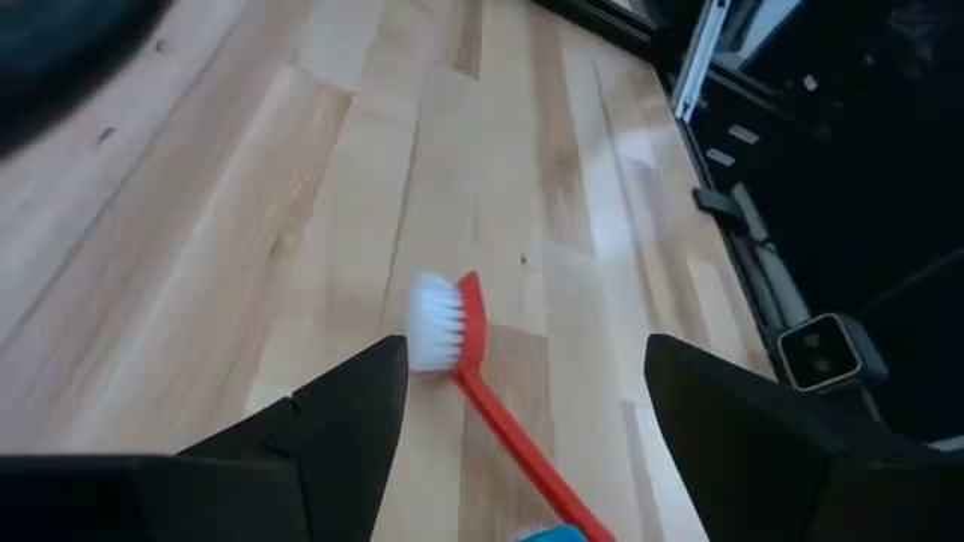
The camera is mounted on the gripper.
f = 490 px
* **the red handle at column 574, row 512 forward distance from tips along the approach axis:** 5.2 cm
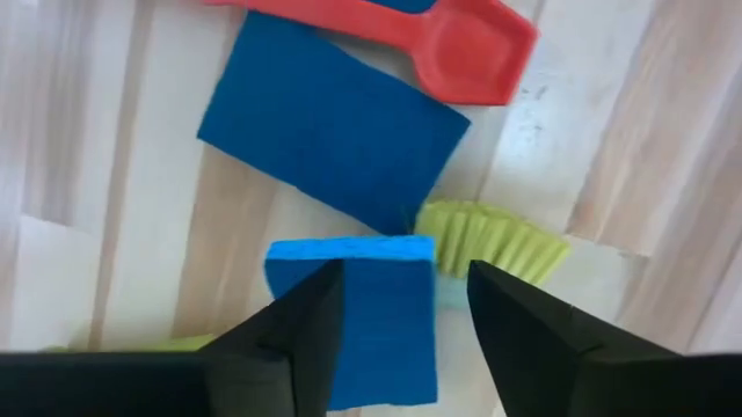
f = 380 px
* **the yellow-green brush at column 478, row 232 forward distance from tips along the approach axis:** 5.5 cm
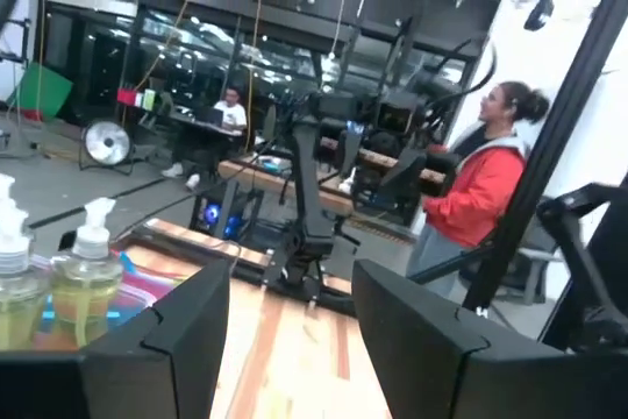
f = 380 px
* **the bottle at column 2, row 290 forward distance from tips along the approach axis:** 14.8 cm
